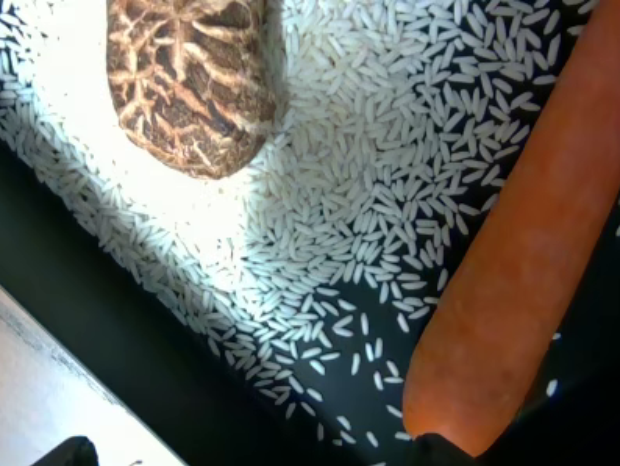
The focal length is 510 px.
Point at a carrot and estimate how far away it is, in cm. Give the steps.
Pixel: (505, 299)
Opposite edges: (501, 193), (598, 238)
Apparent size = √((598 - 501)² + (238 - 193)²) = 107 px
Real size ≈ 2.5 cm
Distance = focal length · real size / apparent size = 510 · 2.5 / 107 = 11.9 cm
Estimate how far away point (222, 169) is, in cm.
13.1
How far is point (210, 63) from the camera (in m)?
0.119
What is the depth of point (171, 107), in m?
0.123
